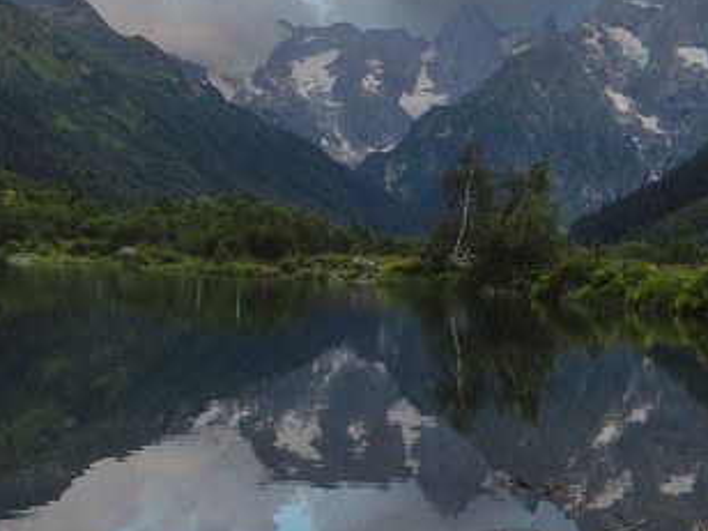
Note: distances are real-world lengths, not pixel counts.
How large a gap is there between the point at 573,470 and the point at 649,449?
15.7 feet

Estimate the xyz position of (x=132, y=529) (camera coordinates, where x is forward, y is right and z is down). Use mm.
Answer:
(23927, -4792, 5700)

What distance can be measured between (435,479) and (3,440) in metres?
12.5

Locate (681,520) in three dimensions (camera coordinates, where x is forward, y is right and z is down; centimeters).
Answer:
(2732, 787, 616)

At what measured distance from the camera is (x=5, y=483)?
89.3 ft

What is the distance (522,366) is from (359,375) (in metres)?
9.34

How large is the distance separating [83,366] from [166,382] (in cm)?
463

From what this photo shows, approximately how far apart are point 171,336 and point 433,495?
38.0 meters

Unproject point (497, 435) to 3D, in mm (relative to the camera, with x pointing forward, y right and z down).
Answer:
(38058, 4829, 5766)

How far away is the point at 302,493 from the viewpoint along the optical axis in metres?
28.7

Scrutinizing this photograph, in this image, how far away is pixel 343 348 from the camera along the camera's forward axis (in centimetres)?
6598

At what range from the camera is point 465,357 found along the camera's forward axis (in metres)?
62.5

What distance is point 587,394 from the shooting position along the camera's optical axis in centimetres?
4846

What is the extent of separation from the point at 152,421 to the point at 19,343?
20.5 meters

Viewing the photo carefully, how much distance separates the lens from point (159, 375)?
48646mm

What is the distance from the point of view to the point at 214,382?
4781 centimetres

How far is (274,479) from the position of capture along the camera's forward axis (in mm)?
30007

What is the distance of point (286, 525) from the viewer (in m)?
25.3
